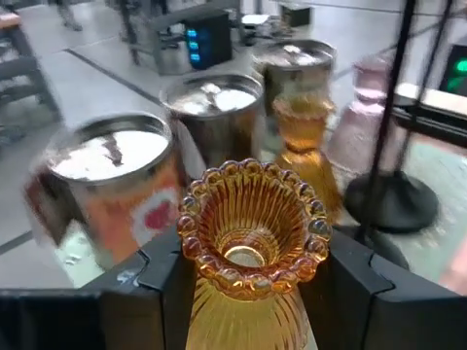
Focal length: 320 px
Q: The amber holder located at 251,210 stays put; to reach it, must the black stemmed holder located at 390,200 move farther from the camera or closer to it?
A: Closer.
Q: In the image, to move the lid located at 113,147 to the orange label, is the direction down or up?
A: Down.
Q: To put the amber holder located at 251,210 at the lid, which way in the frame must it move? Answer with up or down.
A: Up.
